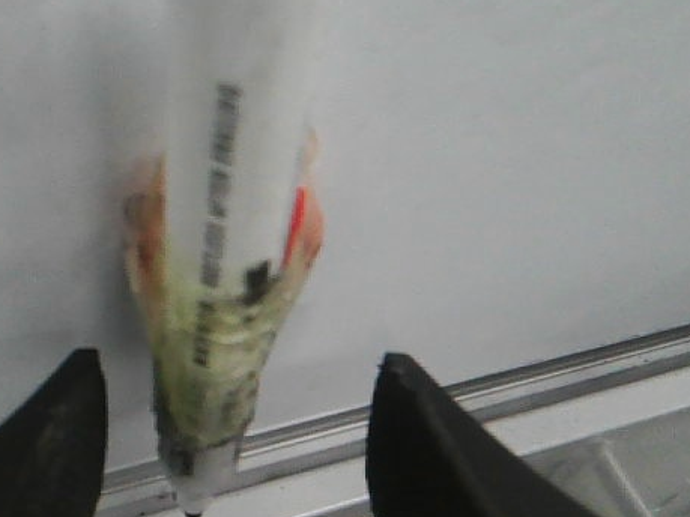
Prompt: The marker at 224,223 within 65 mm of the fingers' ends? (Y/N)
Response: Y.

